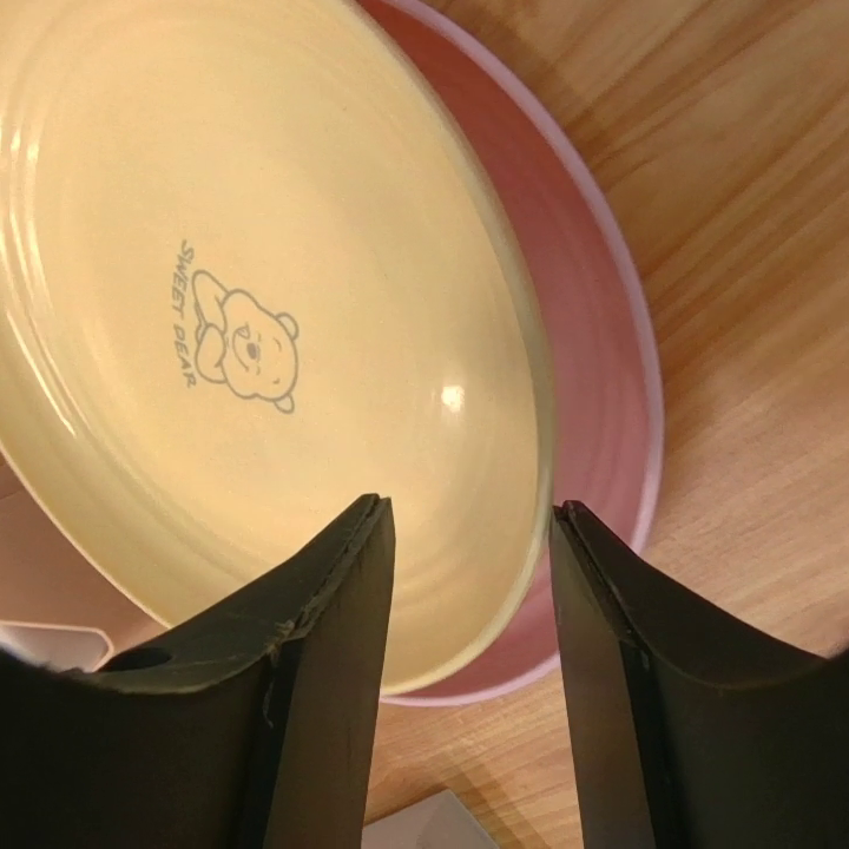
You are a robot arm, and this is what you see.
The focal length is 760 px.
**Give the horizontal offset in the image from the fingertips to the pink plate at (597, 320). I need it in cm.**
Approximately 3.0cm to the right.

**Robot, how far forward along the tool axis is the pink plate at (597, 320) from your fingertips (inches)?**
About 1.9in, forward only.

